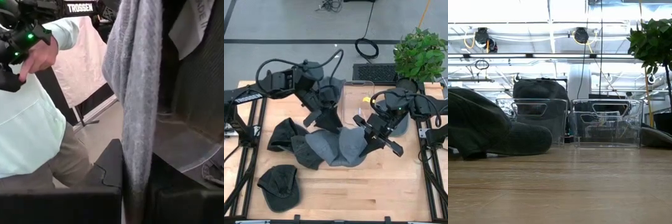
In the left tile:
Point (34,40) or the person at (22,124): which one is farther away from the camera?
The person at (22,124).
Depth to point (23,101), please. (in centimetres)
About 60.4 cm.
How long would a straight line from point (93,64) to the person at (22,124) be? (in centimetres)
About 201.0 cm.
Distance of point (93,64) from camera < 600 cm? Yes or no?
Yes.
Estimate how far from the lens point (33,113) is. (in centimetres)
About 63.6 cm.
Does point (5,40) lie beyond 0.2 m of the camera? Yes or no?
Yes.
